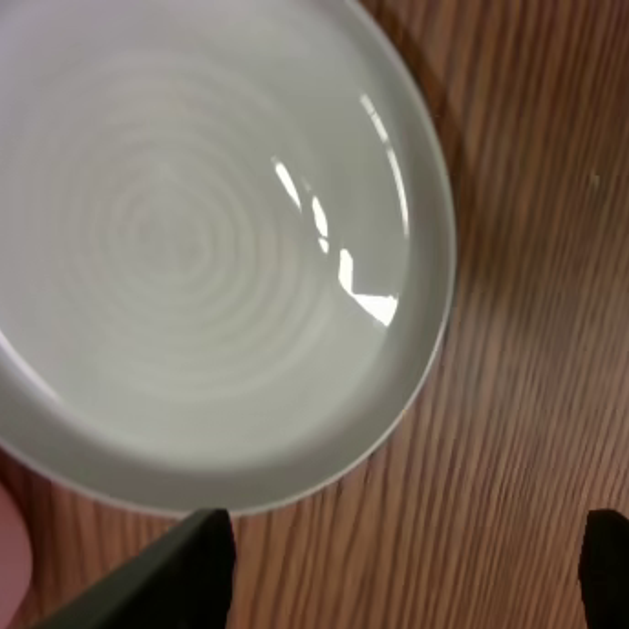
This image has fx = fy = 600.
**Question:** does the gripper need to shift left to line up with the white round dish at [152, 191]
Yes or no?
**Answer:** yes

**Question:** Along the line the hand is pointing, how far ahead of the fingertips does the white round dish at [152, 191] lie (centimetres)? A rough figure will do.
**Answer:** 12

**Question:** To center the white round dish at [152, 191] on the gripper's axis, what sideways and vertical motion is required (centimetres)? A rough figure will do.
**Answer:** 8 left; 3 up

